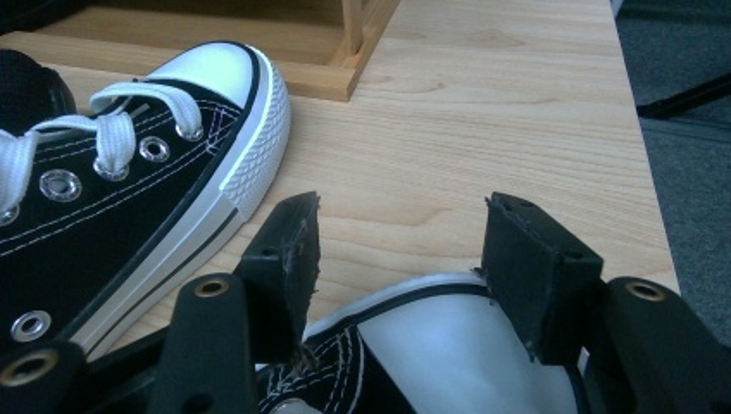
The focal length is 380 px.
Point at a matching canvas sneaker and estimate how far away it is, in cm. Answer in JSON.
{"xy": [135, 183], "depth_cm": 12.4}
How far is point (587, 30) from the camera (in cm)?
26.6
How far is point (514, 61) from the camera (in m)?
0.24
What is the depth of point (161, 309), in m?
0.15
